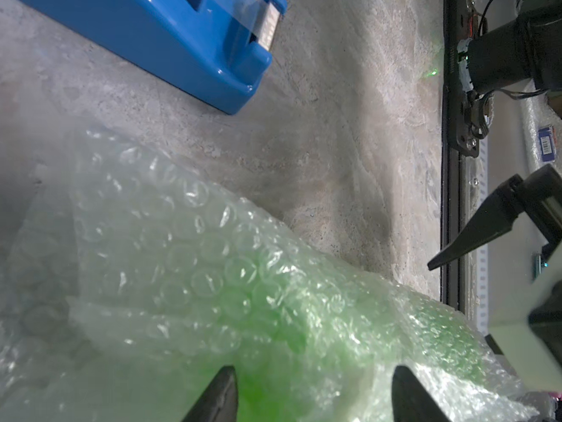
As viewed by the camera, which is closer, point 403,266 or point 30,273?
point 30,273

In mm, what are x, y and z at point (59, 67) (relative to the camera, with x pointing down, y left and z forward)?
(-54, 88, 127)

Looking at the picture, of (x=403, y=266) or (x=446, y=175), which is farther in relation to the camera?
(x=446, y=175)

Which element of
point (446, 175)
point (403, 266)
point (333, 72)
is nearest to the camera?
point (333, 72)

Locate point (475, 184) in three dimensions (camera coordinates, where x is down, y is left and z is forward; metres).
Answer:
(-0.032, -0.258, 0.349)

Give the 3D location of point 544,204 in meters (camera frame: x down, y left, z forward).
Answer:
(-0.003, -0.158, 0.153)

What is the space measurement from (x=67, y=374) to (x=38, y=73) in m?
0.112

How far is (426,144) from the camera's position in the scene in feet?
0.967

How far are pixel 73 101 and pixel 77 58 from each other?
0.057 ft

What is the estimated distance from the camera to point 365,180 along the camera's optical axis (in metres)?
0.232

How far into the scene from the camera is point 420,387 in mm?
77

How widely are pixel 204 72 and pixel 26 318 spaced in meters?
0.115

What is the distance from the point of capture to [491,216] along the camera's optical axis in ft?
0.588

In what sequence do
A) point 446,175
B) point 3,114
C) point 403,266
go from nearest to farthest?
point 3,114 → point 403,266 → point 446,175

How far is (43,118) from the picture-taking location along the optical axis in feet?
0.407

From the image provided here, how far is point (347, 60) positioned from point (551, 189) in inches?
6.47

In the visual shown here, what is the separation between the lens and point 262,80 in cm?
18.0

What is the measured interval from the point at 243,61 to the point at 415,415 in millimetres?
142

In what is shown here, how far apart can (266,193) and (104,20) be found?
10.2 cm

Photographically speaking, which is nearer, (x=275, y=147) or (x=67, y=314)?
(x=67, y=314)

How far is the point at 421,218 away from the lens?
0.922ft

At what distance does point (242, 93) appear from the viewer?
0.147 meters

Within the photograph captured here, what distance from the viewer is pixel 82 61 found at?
131 millimetres
